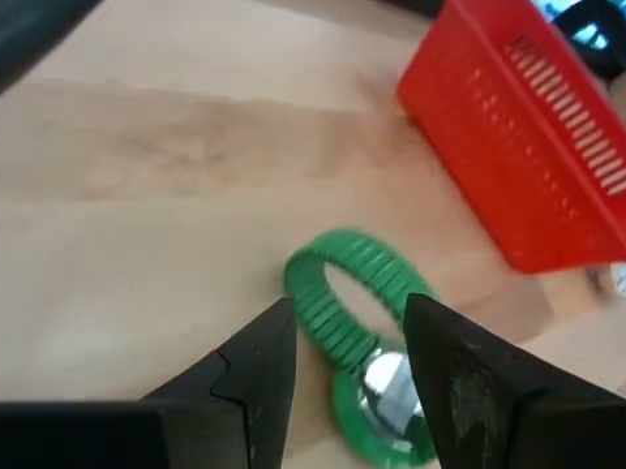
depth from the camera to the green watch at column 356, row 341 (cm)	13.7
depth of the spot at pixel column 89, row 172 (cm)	12.9
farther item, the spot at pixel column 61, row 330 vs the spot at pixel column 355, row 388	spot at pixel column 355, row 388
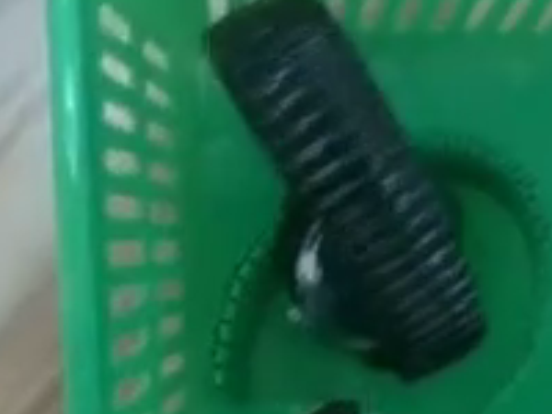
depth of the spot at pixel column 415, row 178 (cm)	14.2
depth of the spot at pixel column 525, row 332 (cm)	17.4
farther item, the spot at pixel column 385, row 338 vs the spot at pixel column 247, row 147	spot at pixel column 247, row 147
